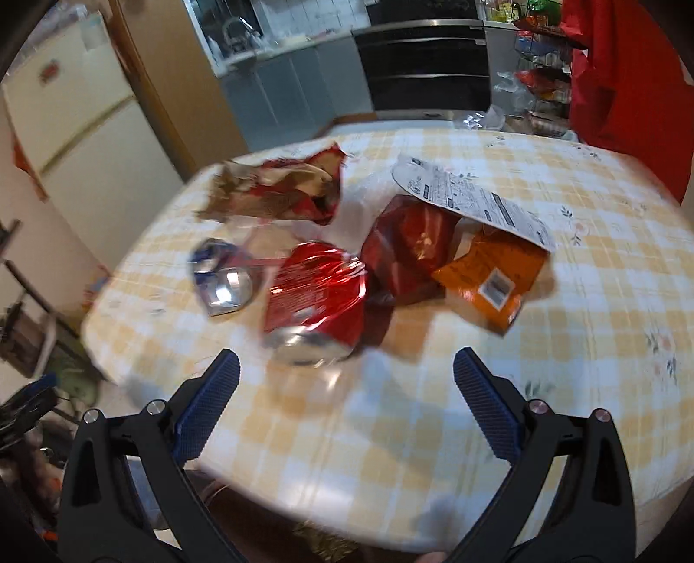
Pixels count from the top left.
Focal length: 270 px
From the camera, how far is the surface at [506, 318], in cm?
Maybe 18.5 centimeters.
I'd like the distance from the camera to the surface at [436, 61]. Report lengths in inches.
Depth: 50.4 inches.
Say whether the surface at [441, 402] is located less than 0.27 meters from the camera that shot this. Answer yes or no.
yes
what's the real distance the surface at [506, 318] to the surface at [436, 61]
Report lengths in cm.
Just about 190.4 centimeters.
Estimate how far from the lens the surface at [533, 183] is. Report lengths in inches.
About 11.3 inches from the camera.
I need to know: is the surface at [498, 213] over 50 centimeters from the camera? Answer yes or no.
no
